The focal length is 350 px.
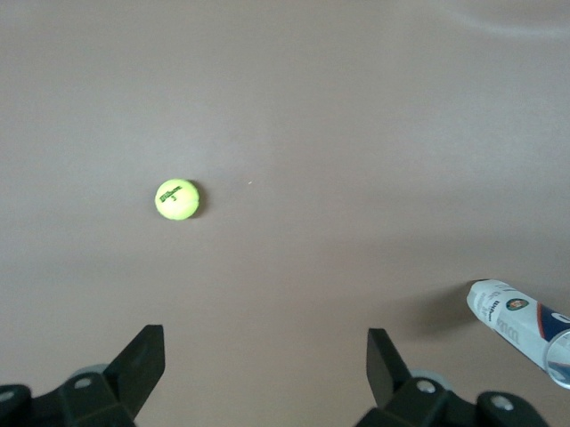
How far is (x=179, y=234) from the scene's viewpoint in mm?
622

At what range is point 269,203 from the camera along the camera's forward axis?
1.991ft

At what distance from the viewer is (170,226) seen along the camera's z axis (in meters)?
0.620

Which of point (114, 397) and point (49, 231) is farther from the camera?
point (49, 231)

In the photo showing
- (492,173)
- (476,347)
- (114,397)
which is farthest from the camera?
(476,347)

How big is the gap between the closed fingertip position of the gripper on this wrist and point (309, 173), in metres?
0.457

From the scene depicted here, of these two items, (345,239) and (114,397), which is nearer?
(114,397)

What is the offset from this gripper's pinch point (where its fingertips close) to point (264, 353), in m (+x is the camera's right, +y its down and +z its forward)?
(-0.034, 0.192, 0.478)

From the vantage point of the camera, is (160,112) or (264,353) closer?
(160,112)

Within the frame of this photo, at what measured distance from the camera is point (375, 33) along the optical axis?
0.564 metres

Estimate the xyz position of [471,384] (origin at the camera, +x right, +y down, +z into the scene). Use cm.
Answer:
(33.9, 30.9, 63.1)

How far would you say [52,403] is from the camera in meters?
0.103

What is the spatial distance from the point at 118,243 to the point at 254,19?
0.459m

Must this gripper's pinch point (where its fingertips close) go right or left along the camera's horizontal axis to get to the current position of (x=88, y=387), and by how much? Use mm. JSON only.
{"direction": "left", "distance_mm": 50}

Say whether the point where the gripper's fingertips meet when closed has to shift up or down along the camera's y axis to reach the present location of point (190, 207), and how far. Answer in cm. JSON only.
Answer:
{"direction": "up", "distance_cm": 7.8}

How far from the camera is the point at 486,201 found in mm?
589

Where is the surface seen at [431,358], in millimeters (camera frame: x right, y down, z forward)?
(263, 260, 628)

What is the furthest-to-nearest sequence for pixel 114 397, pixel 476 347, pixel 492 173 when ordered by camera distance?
pixel 476 347, pixel 492 173, pixel 114 397

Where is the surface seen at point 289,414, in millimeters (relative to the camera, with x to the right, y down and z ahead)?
(2, 378, 656)

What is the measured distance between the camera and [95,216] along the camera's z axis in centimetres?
62.5

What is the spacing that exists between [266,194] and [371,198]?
0.599ft

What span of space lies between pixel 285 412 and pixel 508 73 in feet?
2.356

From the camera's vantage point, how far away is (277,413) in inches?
25.84

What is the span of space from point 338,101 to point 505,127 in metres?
0.282

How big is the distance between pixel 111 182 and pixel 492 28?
0.694 metres

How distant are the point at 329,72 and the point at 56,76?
0.475 meters

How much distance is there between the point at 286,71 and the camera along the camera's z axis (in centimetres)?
57.8
